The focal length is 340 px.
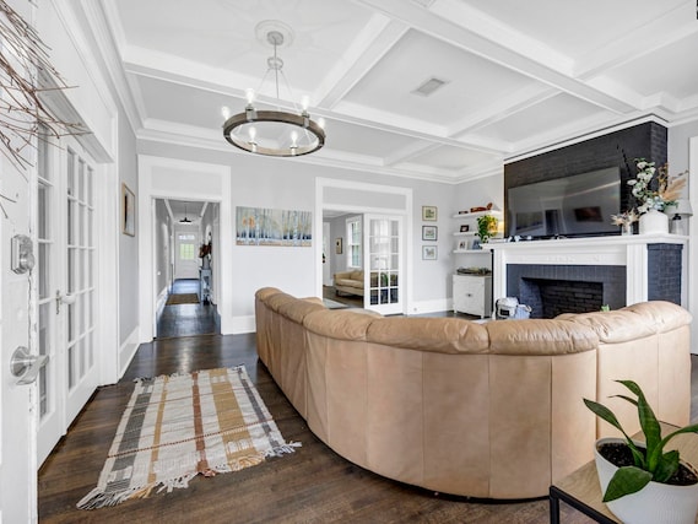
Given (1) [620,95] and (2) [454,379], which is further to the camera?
(1) [620,95]

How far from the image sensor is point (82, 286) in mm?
2571

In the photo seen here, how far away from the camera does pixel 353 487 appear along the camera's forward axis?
1665 millimetres

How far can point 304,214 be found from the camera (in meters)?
5.53

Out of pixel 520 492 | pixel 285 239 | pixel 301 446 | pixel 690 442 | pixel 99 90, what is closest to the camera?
pixel 690 442

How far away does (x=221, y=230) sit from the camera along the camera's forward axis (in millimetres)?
4914

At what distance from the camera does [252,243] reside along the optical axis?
5.11 m

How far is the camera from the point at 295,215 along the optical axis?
214 inches

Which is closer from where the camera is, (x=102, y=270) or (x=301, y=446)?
(x=301, y=446)

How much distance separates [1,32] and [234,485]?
189cm

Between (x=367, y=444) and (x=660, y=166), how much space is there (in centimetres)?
471

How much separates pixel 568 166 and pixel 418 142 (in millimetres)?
2098

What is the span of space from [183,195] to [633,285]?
222 inches

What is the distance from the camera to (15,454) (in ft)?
2.47

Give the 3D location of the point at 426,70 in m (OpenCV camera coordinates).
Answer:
(0.75, -1.87, 3.30)

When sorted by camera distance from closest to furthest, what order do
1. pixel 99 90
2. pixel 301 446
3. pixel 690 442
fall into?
pixel 690 442
pixel 301 446
pixel 99 90

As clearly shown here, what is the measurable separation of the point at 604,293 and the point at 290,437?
409 cm

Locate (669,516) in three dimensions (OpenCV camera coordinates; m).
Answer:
(0.68, 0.54, 0.74)

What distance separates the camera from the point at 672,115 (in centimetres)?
402

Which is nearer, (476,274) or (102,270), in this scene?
(102,270)

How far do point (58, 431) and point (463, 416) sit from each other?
2.36m

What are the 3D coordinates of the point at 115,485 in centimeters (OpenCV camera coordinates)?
(-117, 112, 166)

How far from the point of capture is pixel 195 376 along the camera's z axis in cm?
314
